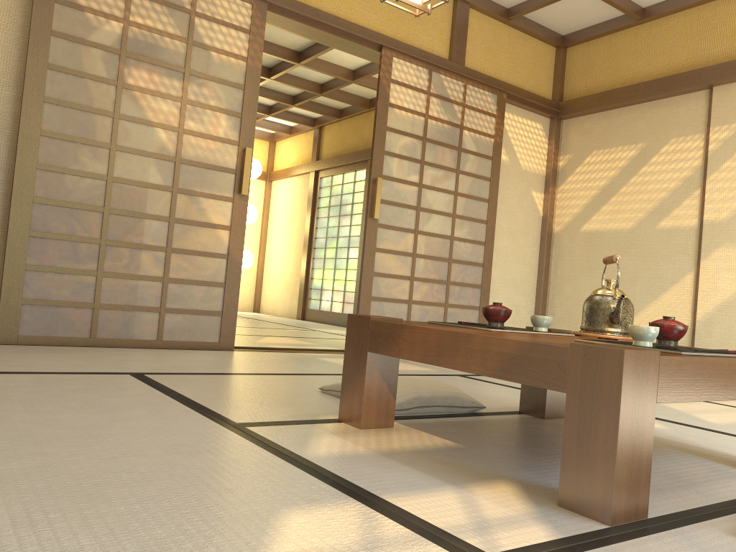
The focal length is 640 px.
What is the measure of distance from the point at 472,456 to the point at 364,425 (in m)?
0.37

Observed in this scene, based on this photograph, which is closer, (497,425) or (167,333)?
(497,425)

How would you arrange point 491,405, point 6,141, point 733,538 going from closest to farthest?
point 733,538, point 491,405, point 6,141

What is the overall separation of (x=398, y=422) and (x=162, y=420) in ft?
2.48

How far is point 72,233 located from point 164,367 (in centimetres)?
109

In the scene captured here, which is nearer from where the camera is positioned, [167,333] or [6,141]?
[6,141]

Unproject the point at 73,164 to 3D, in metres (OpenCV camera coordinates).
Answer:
(-1.61, -0.61, 3.49)

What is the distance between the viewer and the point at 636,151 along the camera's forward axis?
529 centimetres

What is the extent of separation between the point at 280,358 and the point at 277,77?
15.8 feet

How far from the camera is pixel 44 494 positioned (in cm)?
115

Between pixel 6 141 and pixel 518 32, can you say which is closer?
pixel 6 141

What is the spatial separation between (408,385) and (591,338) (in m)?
0.71

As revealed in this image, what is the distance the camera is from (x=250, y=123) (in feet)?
13.4

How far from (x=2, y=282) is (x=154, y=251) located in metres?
0.80

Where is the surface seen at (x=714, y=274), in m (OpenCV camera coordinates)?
(2.53, -0.01, 4.66)

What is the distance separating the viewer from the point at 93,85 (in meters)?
3.54

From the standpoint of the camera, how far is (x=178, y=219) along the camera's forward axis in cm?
383

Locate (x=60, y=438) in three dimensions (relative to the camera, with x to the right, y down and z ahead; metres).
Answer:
(-0.75, 0.39, 1.55)

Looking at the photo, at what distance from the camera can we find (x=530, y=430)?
220 centimetres

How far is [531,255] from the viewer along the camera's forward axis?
5.82 m

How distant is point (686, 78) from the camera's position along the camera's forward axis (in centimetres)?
489

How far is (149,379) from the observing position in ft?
8.45

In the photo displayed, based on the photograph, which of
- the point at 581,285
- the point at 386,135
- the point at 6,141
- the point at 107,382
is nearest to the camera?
the point at 107,382
